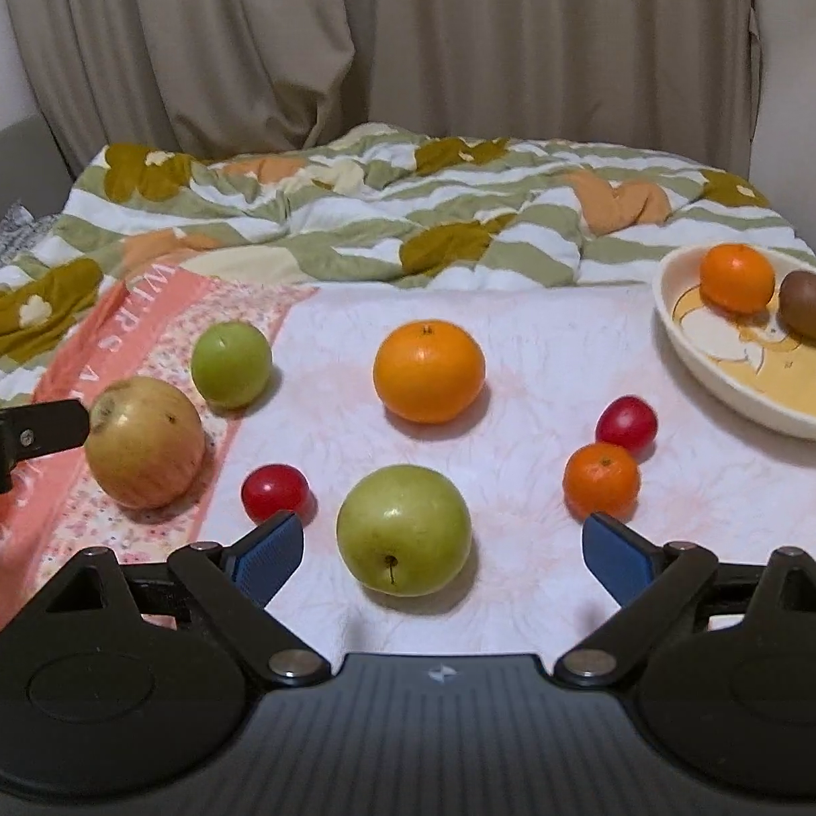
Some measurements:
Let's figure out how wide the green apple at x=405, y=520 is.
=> approximately 52 mm
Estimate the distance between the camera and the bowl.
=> approximately 261 mm
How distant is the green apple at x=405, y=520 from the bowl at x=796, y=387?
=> approximately 259 mm
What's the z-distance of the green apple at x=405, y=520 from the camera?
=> approximately 179 mm
